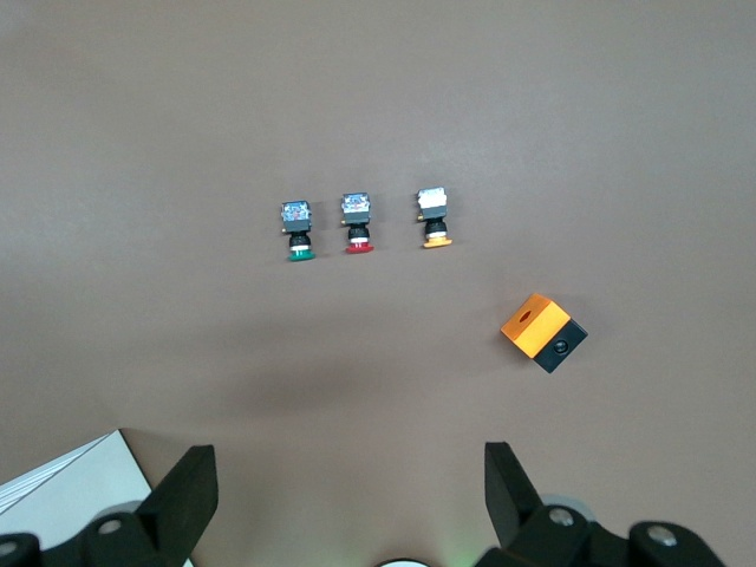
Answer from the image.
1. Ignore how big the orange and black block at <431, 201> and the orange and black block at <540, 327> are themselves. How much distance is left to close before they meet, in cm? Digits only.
12.9
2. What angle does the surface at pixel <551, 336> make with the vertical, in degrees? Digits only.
89
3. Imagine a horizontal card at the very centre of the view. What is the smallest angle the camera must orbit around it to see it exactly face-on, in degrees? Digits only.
8
